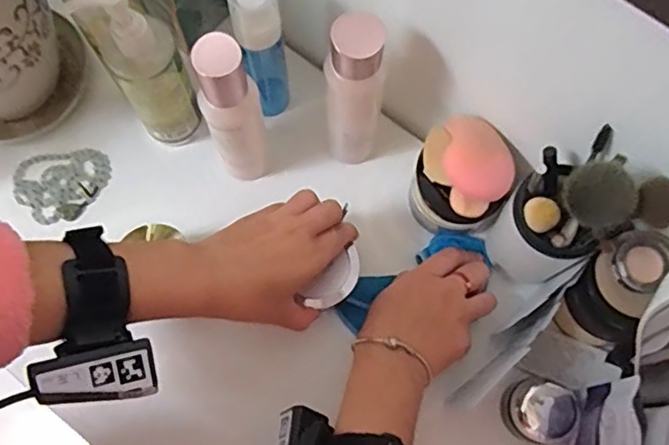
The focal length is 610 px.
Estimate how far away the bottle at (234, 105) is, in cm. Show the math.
Endpoints: (205, 34), (262, 177)
True size ≈ 12.1 cm
Size in the image = √((262 - 205)² + (177 - 34)²) = 154 px
Distance = focal length × true size / size in the image = 610 × 12.1 / 154 = 47.9 cm
